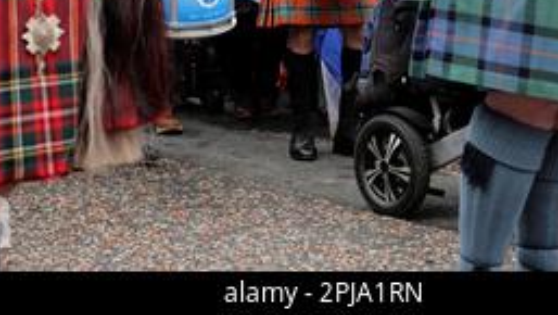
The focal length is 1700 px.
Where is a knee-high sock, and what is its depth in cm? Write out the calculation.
Pixel: (496, 185)
Opposite edges: (478, 270), (509, 118)
Apparent span = √((509 − 478)² + (270 − 118)²) = 155 px
Real span ≈ 34.6 cm
Depth = focal length × real span ÷ apparent span = 1700 × 34.6 ÷ 155 = 379.5 cm
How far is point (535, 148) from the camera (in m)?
3.791
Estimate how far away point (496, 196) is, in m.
3.789
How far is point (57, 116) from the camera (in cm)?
334.3
